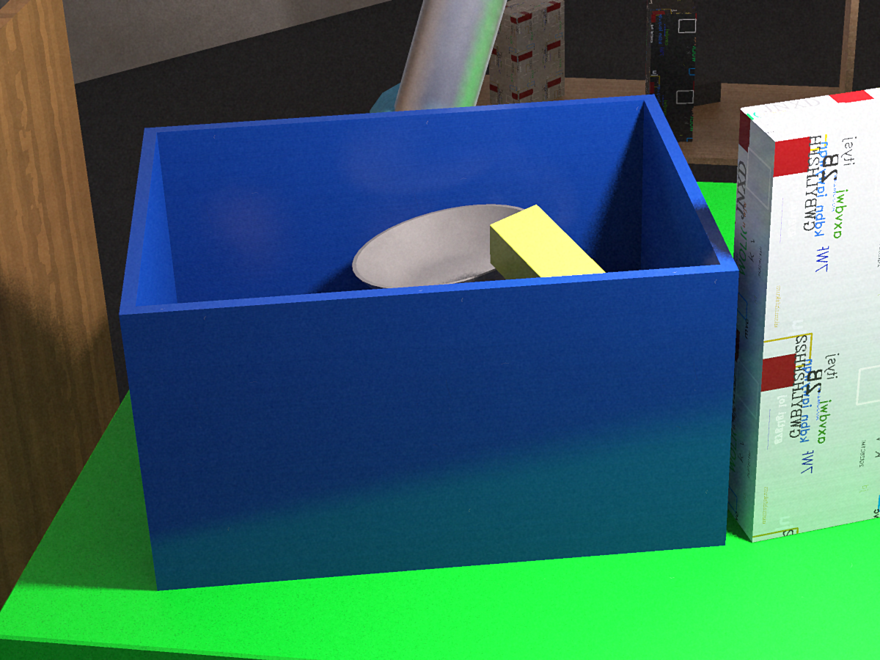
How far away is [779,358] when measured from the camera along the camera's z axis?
124.6 cm

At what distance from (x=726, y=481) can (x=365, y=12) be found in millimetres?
2921

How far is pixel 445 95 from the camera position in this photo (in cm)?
156.6

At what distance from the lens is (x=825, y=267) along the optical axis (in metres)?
1.22

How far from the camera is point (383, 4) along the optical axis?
13.504 ft

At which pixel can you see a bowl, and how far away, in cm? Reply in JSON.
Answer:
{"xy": [433, 249], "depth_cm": 145.8}

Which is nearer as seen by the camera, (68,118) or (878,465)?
(878,465)

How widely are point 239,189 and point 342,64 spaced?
2388 millimetres

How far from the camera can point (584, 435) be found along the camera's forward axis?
4.137 feet

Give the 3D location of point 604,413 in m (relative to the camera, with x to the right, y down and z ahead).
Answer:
(0.111, 0.056, 1.253)

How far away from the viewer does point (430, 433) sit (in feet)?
4.10

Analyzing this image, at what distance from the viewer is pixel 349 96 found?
3.67 meters

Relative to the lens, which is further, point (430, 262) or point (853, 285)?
point (430, 262)

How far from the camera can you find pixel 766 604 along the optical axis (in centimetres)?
125.7

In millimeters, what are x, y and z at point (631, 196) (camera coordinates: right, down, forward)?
(154, -108, 1499)

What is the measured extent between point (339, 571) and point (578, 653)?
0.18m

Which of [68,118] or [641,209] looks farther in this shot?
[68,118]

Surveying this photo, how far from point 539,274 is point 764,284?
158mm
